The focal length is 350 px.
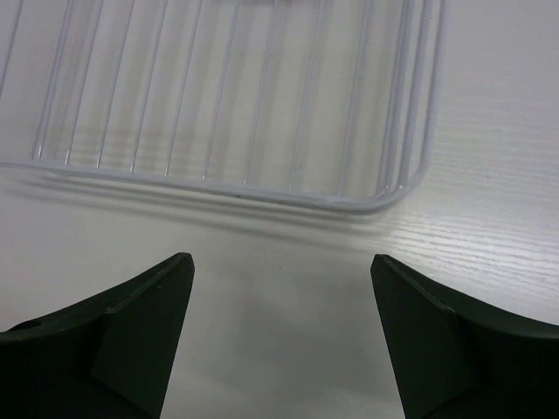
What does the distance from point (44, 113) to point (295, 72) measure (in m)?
0.234

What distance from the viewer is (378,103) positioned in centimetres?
22.5

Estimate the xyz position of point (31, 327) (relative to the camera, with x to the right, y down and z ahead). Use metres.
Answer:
(-0.054, 0.024, 0.072)

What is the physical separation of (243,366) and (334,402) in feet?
0.202

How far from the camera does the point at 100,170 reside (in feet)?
0.908

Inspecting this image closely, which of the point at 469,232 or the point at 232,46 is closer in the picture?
the point at 469,232

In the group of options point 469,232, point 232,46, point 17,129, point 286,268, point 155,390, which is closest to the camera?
point 155,390

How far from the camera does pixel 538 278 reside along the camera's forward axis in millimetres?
186

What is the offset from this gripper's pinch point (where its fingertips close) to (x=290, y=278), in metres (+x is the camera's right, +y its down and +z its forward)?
(0.006, 0.021, 0.074)

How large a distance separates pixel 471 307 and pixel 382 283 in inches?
1.95

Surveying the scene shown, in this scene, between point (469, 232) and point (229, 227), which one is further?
point (229, 227)

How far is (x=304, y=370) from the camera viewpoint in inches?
8.33

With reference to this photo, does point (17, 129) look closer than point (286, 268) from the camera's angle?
No

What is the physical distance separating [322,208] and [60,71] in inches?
10.80

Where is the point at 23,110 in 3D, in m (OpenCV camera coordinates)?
(-0.242, -0.095, 0.313)

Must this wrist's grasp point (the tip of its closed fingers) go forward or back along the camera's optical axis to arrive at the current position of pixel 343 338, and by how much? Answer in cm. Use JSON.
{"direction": "forward", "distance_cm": 5.9}

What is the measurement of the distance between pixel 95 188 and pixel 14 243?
0.304 feet

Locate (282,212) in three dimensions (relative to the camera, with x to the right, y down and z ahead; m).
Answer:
(-0.002, -0.001, 0.231)

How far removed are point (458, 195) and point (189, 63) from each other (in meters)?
0.220

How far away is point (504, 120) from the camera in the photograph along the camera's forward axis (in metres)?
0.202

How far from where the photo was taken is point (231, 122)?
253 millimetres

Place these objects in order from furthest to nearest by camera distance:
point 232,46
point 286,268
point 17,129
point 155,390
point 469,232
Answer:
point 17,129
point 232,46
point 286,268
point 469,232
point 155,390

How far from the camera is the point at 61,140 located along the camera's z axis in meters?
0.296

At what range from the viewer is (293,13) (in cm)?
25.3

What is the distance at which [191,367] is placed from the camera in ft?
0.759

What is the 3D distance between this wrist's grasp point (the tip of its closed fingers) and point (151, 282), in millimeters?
57

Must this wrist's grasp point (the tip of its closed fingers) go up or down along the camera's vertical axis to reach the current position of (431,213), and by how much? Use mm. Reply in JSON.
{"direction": "up", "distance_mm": 22}
